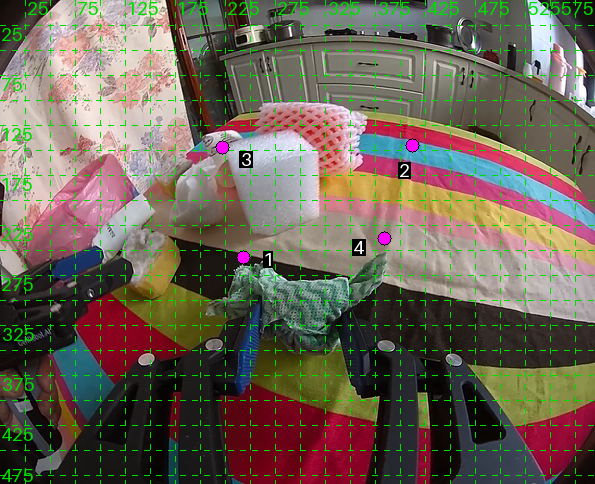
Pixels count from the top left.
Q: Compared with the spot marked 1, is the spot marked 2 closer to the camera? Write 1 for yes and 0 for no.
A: 0
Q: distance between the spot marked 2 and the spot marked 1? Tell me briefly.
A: Roughly 0.262 m in a straight line.
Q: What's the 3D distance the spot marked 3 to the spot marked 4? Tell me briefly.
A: Just about 0.179 m.
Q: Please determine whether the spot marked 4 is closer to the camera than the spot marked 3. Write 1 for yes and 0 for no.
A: 1
